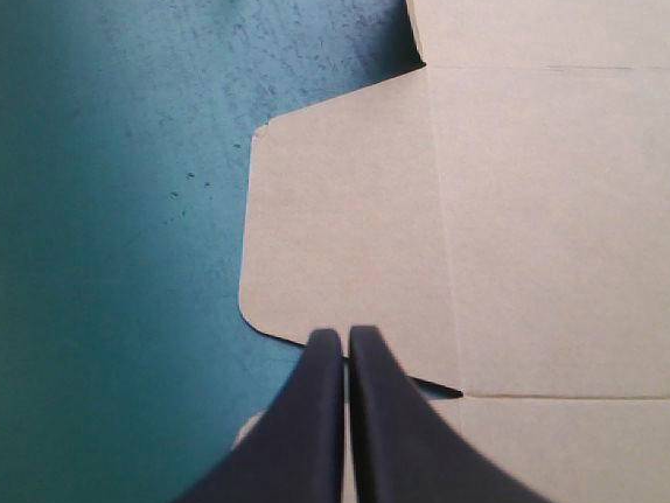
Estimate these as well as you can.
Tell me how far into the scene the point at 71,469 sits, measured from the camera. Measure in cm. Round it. 23 cm
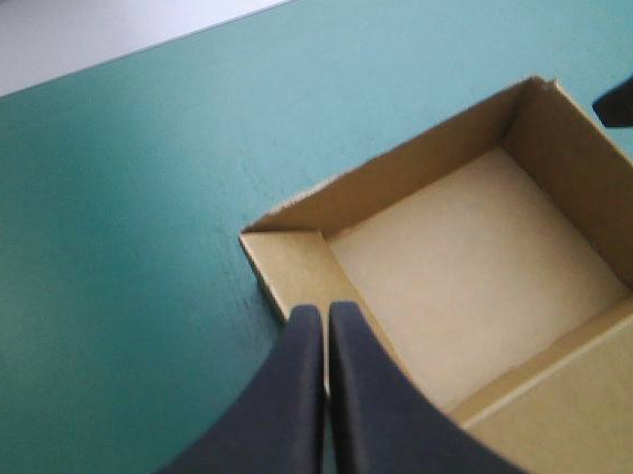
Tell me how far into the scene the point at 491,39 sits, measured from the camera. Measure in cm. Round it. 61 cm
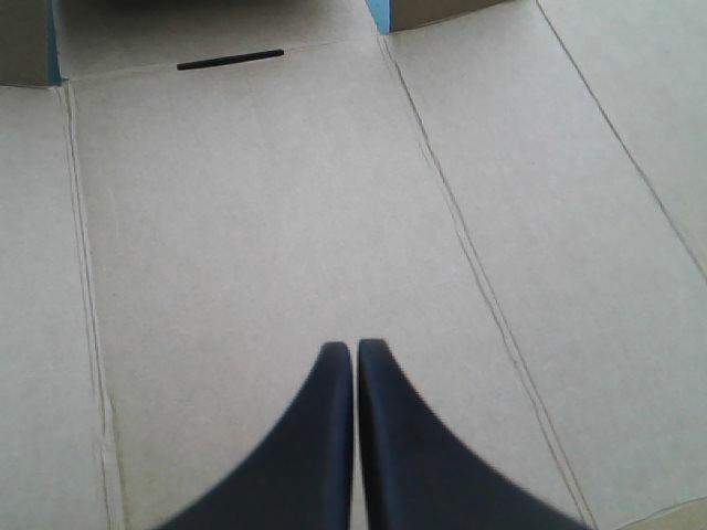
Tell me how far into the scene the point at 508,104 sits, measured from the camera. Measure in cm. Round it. 35 cm
